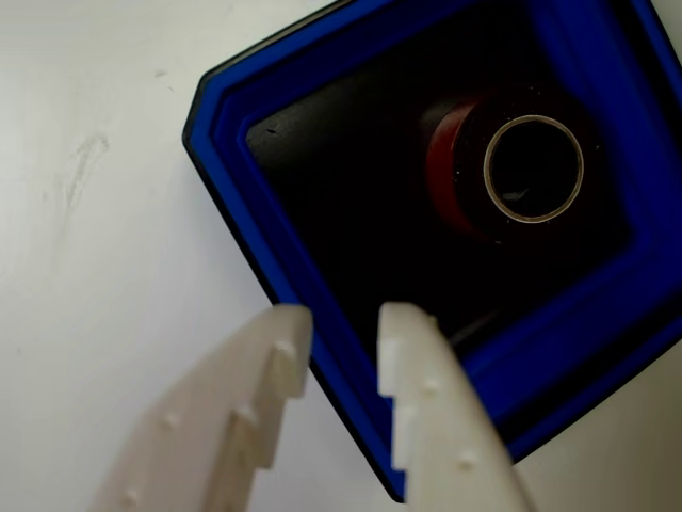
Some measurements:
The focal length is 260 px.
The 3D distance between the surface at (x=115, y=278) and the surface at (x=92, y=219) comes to 34 mm.
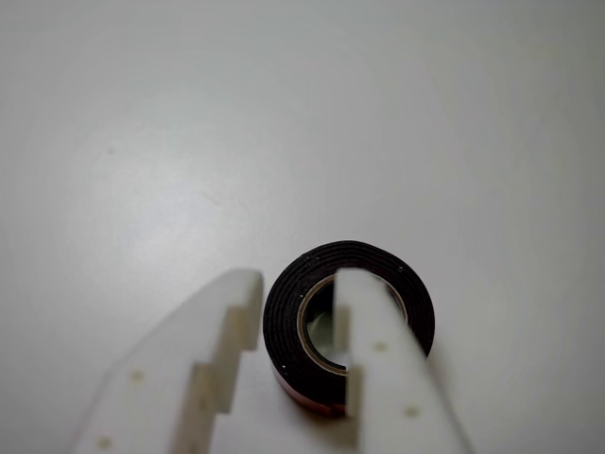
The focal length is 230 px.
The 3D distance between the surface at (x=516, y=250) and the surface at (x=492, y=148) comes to 107 mm.
